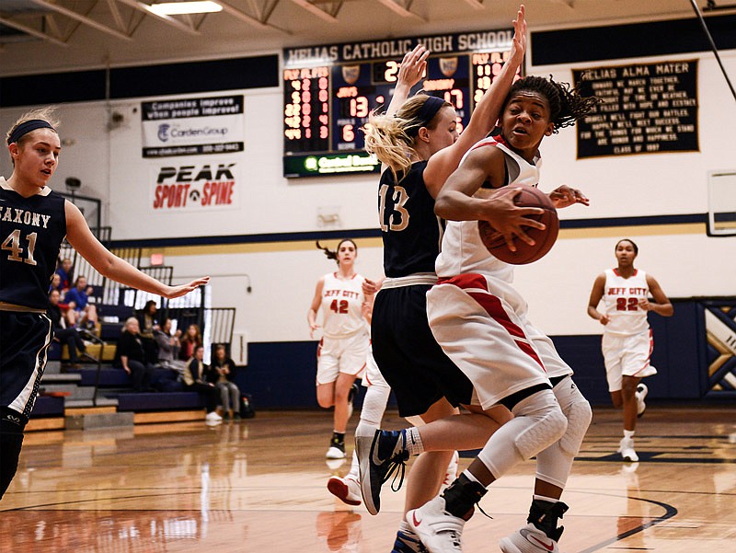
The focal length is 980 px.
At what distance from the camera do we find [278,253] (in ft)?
59.9

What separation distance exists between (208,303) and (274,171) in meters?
2.79

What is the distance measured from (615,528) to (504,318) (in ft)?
5.55

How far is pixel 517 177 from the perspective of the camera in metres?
3.51

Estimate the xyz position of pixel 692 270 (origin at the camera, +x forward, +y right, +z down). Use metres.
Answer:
(16.06, 5.31, -0.09)

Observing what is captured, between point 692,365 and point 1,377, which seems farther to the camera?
point 692,365

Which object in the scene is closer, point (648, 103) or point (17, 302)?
point (17, 302)

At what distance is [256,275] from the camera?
60.0ft

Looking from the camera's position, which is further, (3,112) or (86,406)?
(3,112)

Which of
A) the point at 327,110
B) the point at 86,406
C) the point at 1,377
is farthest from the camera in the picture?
the point at 327,110

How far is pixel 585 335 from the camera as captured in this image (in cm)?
1644

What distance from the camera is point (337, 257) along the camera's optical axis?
9094mm

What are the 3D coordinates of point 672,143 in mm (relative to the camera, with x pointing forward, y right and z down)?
(16172, 5017, -2201)

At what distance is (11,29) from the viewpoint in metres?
19.1

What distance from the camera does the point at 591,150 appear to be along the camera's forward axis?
54.5 feet

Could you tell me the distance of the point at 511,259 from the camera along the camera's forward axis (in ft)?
10.8

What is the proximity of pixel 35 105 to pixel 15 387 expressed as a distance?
686 inches

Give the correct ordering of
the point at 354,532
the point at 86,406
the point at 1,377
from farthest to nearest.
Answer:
the point at 86,406
the point at 354,532
the point at 1,377

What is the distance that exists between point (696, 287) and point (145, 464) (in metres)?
10.6

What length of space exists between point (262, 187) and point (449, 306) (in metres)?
15.1

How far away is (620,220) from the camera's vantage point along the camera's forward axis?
16.5 m

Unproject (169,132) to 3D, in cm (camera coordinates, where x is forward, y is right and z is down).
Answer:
(1891, -382, -279)

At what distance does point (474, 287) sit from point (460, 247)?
0.20 metres
